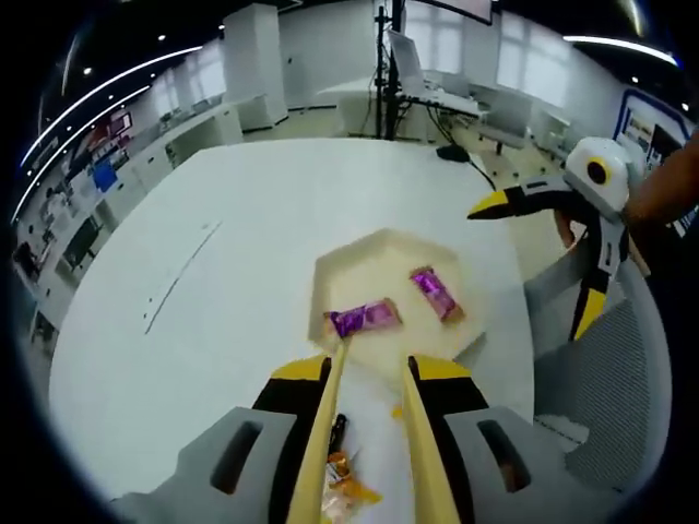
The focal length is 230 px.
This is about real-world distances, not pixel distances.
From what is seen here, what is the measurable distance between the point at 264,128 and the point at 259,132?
158mm

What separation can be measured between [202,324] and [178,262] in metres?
0.177

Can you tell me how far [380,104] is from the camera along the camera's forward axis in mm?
1413

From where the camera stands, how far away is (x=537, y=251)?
4.467 feet

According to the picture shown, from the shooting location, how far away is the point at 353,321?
251mm

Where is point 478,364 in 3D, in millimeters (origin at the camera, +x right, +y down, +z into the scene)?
(132, 124, 229)

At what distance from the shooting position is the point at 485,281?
1.011ft

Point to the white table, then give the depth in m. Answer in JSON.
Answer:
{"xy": [218, 284], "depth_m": 0.311}

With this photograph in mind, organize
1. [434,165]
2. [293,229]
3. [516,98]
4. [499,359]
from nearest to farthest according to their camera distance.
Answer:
[499,359] → [293,229] → [434,165] → [516,98]

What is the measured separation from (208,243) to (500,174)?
2.596 m

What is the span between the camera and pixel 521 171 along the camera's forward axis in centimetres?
216.1

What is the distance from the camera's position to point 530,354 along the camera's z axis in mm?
227

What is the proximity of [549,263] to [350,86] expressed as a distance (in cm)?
237.8

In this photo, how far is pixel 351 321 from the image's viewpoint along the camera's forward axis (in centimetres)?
25.1

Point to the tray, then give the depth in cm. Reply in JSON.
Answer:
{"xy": [347, 273], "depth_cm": 31.7}

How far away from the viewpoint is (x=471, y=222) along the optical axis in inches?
15.53

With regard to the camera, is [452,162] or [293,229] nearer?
[293,229]

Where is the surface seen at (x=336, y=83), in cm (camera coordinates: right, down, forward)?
(-56.4, -332.3, 342.1)

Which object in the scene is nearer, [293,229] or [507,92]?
[293,229]
